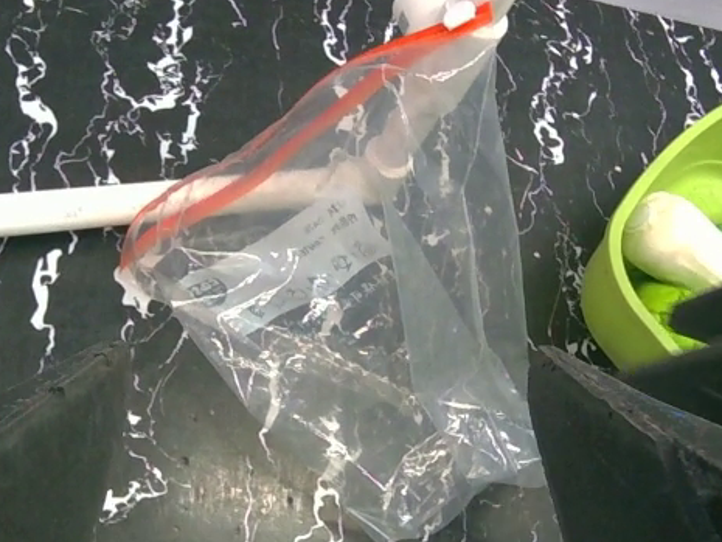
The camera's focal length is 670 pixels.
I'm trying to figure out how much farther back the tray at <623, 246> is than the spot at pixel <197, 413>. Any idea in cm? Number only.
6.7

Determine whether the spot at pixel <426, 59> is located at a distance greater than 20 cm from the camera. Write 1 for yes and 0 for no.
1

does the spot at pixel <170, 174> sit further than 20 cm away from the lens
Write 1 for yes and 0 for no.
1

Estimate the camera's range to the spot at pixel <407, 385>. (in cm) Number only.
41.5

